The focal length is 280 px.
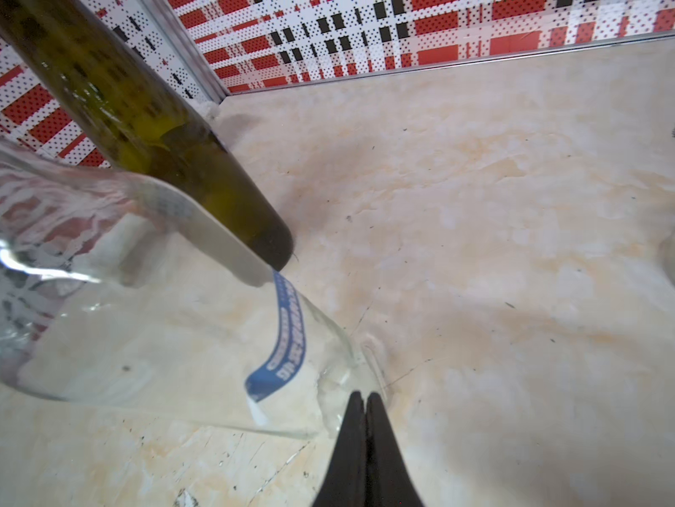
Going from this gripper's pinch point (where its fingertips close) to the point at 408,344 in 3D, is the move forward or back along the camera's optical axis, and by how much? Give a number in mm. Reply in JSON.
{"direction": "forward", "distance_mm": 137}

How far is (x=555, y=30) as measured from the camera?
1.229 feet

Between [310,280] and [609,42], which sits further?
[609,42]

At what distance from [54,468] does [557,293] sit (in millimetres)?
488

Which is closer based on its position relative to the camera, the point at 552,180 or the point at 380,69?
the point at 552,180

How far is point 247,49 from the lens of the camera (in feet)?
1.979

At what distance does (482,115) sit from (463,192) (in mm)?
119

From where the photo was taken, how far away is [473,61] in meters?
0.416

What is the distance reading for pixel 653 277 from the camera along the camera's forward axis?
0.620 feet

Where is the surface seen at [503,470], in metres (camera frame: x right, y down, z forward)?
(0.104, 0.126, 0.171)

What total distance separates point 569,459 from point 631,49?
41.7 centimetres

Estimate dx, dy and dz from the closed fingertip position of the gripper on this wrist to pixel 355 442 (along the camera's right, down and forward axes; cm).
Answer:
(-0.2, -0.3, -2.1)

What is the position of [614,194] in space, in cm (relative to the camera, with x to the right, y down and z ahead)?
(24.2, -4.8, 22.9)

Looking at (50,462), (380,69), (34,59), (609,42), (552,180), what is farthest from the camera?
(380,69)

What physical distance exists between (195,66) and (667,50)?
2.624 feet

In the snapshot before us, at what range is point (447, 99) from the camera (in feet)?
1.238

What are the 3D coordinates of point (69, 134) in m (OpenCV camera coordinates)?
(-0.464, -0.194, 0.525)

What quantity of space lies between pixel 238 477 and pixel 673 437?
0.286 m

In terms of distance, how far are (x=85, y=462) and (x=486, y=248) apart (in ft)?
1.388

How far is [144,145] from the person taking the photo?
0.204 metres

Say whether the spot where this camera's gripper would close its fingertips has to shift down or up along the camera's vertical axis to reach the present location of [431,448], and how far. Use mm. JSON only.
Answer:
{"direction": "down", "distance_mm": 74}

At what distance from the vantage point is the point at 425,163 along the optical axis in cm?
33.0

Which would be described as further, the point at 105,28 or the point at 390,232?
the point at 390,232

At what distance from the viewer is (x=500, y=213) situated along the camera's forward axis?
26.1 cm

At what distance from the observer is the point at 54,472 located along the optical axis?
11.86 inches

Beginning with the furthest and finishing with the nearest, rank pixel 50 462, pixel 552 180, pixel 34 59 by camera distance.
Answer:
pixel 50 462, pixel 552 180, pixel 34 59

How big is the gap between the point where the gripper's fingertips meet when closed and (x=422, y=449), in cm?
13.3
